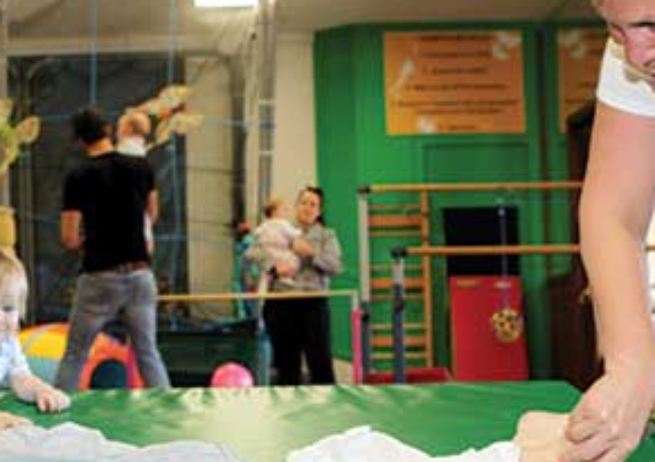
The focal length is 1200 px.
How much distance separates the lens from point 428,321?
876 centimetres

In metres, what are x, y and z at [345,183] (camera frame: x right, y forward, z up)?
(0.13, 9.00, 0.35)

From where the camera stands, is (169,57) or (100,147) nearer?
(100,147)

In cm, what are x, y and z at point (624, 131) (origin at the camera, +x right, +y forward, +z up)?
(39, 162, 13)

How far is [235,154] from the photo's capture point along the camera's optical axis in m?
8.06

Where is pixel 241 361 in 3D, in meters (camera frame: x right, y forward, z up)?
(-0.50, 7.01, -0.77)

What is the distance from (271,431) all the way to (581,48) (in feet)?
23.5

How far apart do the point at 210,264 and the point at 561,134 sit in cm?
295

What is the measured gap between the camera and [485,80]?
9.15m

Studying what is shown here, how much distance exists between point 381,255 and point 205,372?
2.37 m

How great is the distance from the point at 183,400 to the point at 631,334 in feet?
5.15

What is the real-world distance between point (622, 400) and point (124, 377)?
4944mm

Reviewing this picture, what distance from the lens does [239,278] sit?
24.9 feet

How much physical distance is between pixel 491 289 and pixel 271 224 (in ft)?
8.95

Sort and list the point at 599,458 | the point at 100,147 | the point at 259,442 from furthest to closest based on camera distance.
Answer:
1. the point at 100,147
2. the point at 259,442
3. the point at 599,458

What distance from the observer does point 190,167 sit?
800 centimetres

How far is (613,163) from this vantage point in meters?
1.64

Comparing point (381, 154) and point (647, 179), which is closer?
point (647, 179)

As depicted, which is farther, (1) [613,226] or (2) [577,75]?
(2) [577,75]

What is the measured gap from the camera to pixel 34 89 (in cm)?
831

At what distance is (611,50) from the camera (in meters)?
1.63

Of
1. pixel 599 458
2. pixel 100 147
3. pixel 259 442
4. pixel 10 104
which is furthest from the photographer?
pixel 10 104

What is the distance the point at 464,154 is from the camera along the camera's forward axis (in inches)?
359
